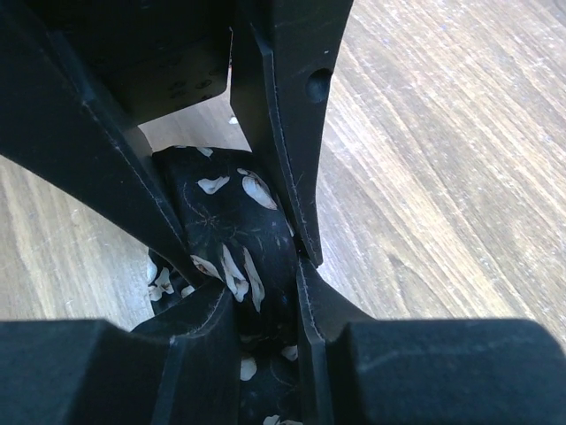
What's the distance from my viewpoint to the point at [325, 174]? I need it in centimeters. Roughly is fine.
18 cm.
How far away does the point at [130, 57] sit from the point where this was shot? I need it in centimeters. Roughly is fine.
8 cm from the camera.
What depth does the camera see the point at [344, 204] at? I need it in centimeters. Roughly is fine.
18 cm from the camera.
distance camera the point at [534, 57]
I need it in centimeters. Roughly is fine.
I'd estimate 22 cm.
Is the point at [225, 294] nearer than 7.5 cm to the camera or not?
no
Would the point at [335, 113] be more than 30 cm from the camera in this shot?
no
